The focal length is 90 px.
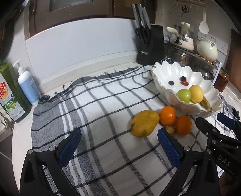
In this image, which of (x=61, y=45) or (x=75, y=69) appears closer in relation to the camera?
(x=61, y=45)

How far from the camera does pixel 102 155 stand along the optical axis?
0.507ft

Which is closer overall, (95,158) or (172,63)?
(95,158)

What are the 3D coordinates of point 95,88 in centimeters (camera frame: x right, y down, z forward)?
(-8.1, -4.7, 30.0)

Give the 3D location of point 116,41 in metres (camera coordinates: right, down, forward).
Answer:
(-0.015, -0.292, 0.374)

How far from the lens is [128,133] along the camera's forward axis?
19.0cm

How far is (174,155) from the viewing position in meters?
0.062

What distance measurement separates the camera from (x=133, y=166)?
138 millimetres

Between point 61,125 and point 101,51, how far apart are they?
34.3 cm

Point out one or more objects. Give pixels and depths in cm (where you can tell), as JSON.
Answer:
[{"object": "pump bottle", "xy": [28, 87]}, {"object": "white scalloped bowl", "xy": [164, 75], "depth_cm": 32.2}, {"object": "checked cloth", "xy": [98, 98], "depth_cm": 27.0}, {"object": "yellow mango", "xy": [144, 123], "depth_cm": 16.7}, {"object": "dish soap bottle", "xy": [9, 93]}, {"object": "small yellowish fruit", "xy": [170, 129], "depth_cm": 17.0}]

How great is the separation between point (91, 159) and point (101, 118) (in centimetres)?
9.9

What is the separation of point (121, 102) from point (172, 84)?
212 mm

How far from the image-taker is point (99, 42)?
34.0 centimetres

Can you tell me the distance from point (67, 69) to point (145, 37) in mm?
371

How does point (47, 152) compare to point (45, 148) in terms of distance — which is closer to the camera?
point (47, 152)

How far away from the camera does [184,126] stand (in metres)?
0.155

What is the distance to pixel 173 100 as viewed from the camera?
0.623 feet

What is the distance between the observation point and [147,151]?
15.7 cm
